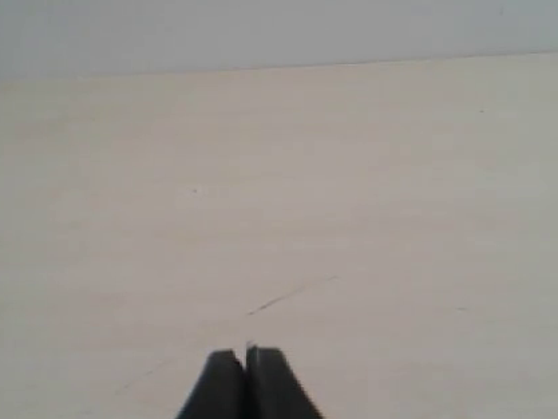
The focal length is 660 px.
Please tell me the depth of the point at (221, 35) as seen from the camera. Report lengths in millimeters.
672 mm
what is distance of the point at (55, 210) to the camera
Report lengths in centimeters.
49.2 cm
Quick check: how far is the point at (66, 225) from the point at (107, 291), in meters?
0.087 m
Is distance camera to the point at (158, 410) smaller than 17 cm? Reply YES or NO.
NO
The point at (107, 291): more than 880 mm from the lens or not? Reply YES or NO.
NO
